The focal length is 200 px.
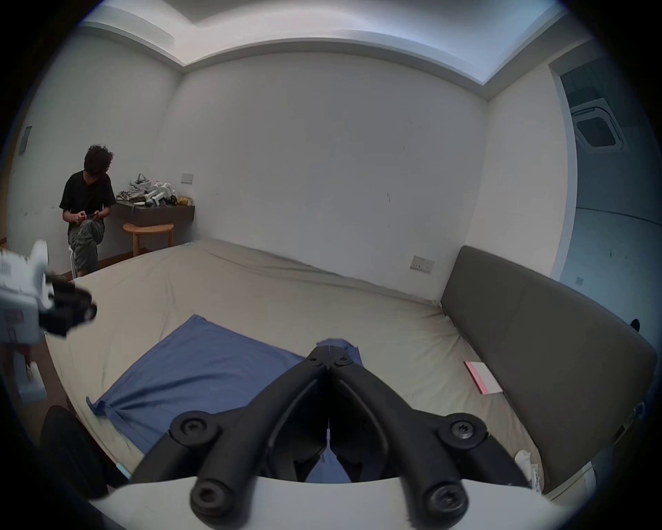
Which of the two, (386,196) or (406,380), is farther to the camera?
(386,196)

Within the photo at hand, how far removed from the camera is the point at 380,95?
1080 mm

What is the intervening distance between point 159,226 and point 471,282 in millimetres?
2234

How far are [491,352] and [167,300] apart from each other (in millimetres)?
1463

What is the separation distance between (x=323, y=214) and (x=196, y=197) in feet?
3.985

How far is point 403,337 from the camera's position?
0.835 meters

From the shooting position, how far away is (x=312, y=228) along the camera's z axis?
140.1 centimetres

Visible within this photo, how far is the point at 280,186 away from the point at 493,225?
1.508 m

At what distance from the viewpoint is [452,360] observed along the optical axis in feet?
2.313

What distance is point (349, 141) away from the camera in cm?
121.3

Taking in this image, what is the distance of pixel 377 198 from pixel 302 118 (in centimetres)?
84.1

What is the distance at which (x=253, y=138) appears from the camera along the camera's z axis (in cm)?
127.4

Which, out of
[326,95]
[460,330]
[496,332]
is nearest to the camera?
[496,332]

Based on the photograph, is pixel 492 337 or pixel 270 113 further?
pixel 270 113

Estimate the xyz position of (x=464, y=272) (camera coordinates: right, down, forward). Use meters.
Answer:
(0.908, 0.045, 1.132)

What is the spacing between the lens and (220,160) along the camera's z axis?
4.418 feet

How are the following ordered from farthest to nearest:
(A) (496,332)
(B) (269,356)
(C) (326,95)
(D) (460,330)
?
1. (C) (326,95)
2. (D) (460,330)
3. (A) (496,332)
4. (B) (269,356)

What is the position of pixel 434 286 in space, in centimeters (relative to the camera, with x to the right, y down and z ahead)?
(80.7, 16.2, 137.8)

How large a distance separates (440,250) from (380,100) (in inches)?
48.15

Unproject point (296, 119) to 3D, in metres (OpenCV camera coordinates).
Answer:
(-0.266, -1.110, 1.204)

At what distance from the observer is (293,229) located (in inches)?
55.87

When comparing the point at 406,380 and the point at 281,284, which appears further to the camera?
the point at 281,284

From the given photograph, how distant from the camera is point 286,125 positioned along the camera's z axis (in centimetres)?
122.5
